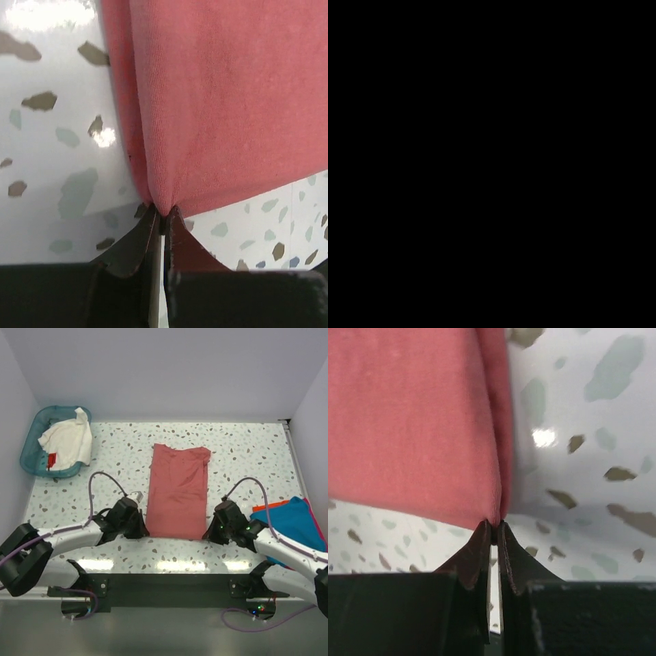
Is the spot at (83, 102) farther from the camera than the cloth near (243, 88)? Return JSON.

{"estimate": false}

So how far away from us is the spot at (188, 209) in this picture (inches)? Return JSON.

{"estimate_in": 6.0}

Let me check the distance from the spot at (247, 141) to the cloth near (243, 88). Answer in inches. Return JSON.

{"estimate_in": 1.2}

